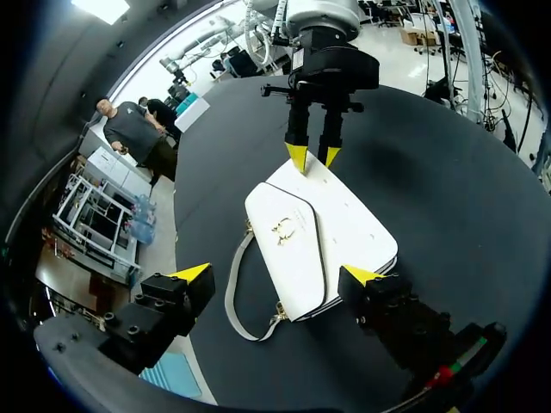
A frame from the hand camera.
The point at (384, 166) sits 9.8 in from the camera.
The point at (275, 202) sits 10.0 in from the camera.
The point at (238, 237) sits 13.4 in from the camera.
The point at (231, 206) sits 15.8 in from the camera.
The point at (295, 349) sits 7.2 in from the camera.
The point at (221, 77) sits 162.5 in from the camera.
